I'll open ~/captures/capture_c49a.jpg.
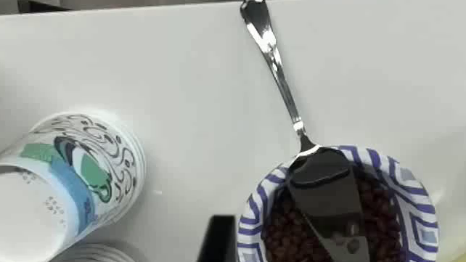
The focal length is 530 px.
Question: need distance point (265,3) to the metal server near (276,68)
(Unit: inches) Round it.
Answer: 2 inches

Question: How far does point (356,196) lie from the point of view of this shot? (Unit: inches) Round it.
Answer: 14 inches

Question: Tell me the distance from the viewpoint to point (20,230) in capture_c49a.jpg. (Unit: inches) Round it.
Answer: 12 inches

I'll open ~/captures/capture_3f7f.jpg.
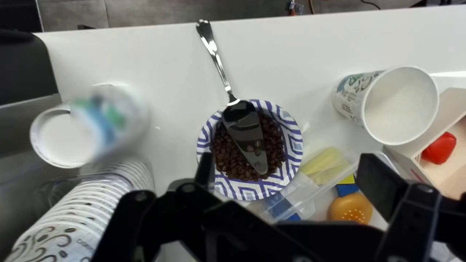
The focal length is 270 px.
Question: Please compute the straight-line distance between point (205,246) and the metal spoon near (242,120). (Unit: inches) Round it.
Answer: 10 inches

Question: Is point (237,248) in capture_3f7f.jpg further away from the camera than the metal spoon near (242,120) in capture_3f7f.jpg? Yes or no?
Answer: No

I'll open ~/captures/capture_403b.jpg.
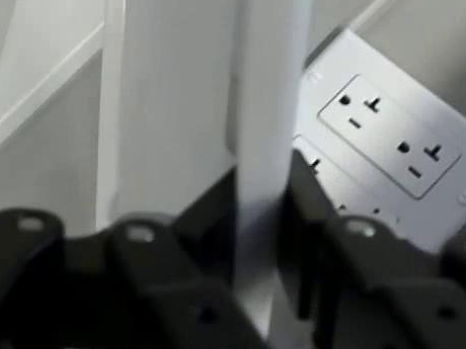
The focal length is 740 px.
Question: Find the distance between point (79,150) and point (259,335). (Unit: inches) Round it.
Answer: 13 inches

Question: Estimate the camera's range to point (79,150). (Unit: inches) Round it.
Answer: 16 inches

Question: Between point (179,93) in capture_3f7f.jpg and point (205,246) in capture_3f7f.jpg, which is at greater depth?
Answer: Point (179,93) in capture_3f7f.jpg

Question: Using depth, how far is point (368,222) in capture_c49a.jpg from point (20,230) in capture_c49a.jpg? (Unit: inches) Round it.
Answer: 9 inches

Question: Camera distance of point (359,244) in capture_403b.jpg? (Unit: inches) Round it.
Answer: 5 inches

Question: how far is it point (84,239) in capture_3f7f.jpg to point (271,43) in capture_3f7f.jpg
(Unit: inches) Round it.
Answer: 12 inches

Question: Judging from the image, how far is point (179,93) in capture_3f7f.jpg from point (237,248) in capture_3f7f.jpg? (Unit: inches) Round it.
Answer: 13 inches

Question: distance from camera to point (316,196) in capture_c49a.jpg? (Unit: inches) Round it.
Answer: 14 inches

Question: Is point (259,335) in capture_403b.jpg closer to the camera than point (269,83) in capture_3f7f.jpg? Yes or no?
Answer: Yes

